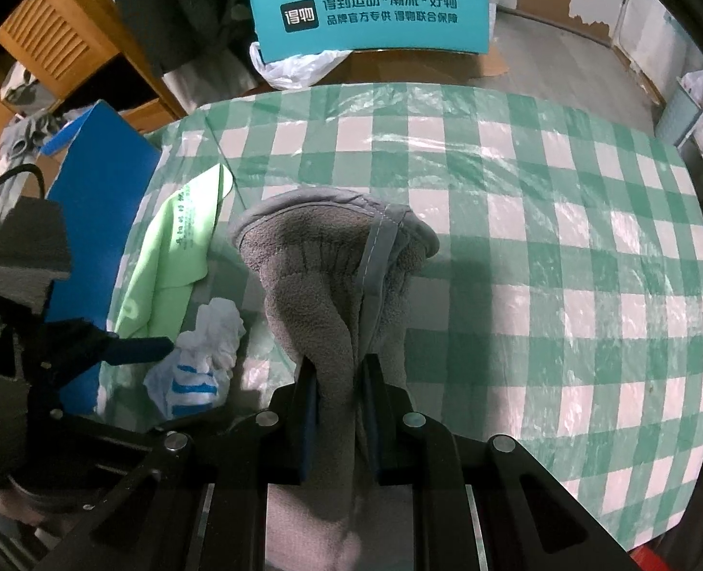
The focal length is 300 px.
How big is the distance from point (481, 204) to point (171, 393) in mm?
249

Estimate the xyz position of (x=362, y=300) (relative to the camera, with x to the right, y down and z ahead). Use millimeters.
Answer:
(4, 6, 113)

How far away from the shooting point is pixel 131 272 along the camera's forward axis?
219 millimetres

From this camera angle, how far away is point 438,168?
211mm

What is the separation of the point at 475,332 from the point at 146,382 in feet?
0.752

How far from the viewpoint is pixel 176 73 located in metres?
0.482

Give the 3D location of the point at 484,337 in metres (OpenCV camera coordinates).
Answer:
(0.088, 0.034, 0.181)

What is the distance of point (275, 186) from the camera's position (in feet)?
0.757

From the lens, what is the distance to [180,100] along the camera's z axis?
1.844 feet

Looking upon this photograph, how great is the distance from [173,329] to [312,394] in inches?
6.86

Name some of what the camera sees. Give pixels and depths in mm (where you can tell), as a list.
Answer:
- grey fleece glove (332, 266): 112 mm
- blue board (102, 217): 209 mm
- teal box (366, 15)
- white plastic bag (294, 69): 357 mm

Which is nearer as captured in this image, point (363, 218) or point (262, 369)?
point (363, 218)

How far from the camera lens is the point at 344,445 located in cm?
9.9

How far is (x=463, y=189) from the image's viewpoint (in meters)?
0.205

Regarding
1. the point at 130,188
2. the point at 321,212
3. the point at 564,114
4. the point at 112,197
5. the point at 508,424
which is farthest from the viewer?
the point at 130,188

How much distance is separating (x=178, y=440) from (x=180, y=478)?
15 millimetres

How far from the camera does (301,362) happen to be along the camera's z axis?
0.107m

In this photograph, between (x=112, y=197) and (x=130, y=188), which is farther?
(x=130, y=188)
